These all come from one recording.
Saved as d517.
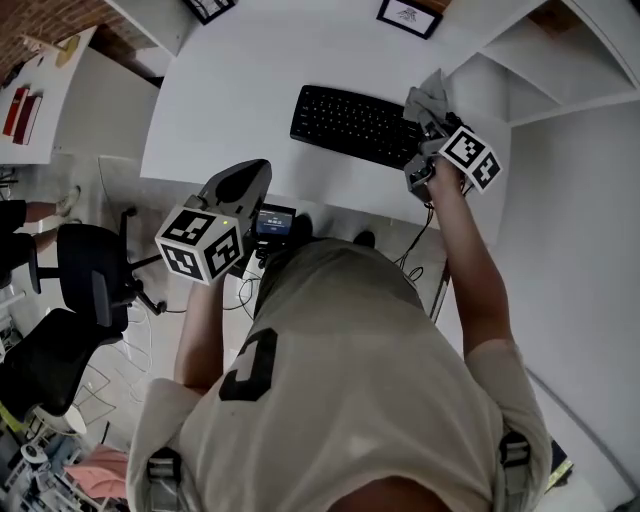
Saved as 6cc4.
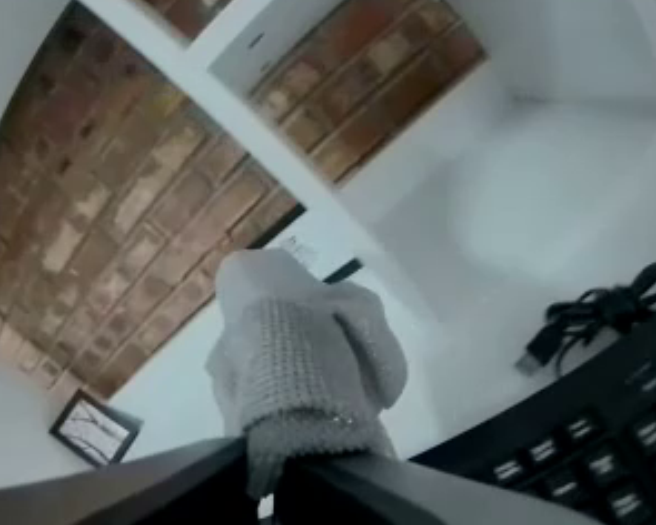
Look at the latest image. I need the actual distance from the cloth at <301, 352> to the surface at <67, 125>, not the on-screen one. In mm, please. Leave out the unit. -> 553
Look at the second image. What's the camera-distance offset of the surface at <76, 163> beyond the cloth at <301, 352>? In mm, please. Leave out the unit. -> 337
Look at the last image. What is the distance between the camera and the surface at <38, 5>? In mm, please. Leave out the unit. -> 251
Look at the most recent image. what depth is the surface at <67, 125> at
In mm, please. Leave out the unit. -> 411
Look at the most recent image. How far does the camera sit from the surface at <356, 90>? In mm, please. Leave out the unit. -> 457
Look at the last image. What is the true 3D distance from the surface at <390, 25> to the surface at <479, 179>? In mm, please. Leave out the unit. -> 260
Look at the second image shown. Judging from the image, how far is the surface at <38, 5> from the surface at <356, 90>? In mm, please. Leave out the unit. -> 424
